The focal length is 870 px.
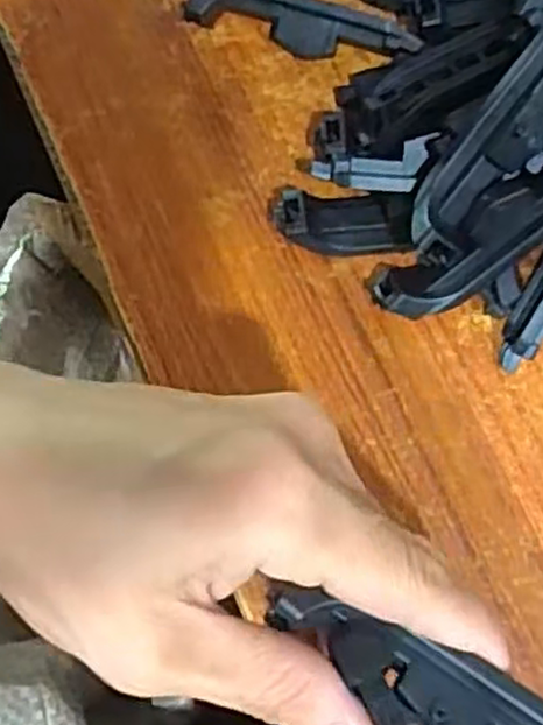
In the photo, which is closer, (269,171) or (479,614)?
(479,614)

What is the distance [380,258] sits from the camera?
262mm

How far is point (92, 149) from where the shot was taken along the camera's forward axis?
280mm

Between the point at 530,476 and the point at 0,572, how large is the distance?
0.471 ft

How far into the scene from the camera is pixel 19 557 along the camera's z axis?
0.552ft

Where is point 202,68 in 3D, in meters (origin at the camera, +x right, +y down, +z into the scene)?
(-0.023, -0.098, 0.288)

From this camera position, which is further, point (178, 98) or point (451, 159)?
point (178, 98)

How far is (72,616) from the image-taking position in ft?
0.552

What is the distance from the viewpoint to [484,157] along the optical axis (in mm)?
234

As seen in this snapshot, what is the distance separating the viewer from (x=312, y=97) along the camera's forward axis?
28.2 cm

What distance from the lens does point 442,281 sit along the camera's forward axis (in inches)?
9.65

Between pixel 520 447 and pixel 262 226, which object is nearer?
pixel 520 447

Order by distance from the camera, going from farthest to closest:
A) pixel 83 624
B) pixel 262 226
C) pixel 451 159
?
pixel 262 226 → pixel 451 159 → pixel 83 624

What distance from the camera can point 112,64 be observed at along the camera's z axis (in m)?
0.290

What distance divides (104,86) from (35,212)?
7.2 centimetres

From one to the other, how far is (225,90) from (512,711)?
0.667 feet

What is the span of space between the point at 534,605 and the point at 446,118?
0.137 m

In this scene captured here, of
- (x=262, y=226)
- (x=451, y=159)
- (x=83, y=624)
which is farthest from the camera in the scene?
(x=262, y=226)

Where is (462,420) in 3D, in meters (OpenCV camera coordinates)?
(0.055, 0.016, 0.248)

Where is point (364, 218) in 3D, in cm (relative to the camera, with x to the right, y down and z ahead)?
(2.8, -4.3, 26.0)

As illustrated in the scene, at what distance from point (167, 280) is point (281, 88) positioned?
7.5 cm

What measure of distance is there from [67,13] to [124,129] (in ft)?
0.170

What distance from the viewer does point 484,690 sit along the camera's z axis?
7.13 inches
